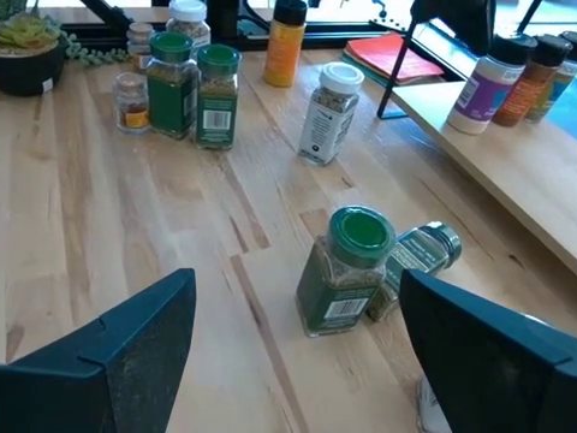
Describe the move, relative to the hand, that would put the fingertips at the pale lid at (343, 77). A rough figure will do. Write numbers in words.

Right seven centimetres / up five centimetres / forward thirty-three centimetres

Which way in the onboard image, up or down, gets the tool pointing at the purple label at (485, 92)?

Up

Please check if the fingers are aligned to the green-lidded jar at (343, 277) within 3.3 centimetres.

No

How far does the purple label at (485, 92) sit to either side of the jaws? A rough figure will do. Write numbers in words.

Right twenty-four centimetres

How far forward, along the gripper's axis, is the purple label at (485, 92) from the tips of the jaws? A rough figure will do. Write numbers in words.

Thirty-six centimetres

